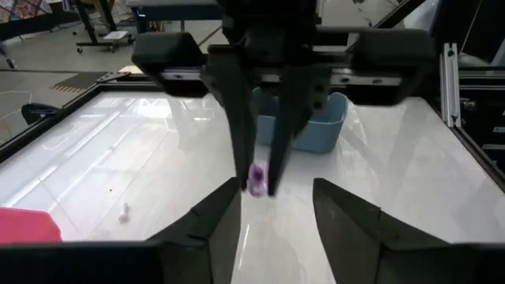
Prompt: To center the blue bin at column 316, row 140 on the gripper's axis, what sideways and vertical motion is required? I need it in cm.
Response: To center the blue bin at column 316, row 140 on the tool axis, the gripper moves 7.7 centimetres right and 6.5 centimetres down.

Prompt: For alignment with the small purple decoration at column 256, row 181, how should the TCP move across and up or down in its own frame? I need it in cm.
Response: Move the gripper 0.9 centimetres left and 2.1 centimetres down.

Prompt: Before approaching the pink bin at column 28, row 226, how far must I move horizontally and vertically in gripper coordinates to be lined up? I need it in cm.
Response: To center the pink bin at column 28, row 226 on the tool axis, the gripper moves 22.6 centimetres left and 10.0 centimetres down.

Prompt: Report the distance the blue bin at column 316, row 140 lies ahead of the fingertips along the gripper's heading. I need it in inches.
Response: The blue bin at column 316, row 140: 9.8 inches.

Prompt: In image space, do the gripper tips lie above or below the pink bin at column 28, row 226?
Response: The gripper tips appear above the pink bin at column 28, row 226 in the image.

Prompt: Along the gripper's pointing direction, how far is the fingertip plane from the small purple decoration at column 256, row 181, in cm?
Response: Approximately 4.6 centimetres.

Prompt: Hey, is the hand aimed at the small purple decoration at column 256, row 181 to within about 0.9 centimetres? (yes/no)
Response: No.

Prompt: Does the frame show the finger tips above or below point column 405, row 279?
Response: The finger tips appear above point column 405, row 279 in the frame.

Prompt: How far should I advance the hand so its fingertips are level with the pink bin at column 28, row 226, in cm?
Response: 10.2 centimetres along the approach axis.

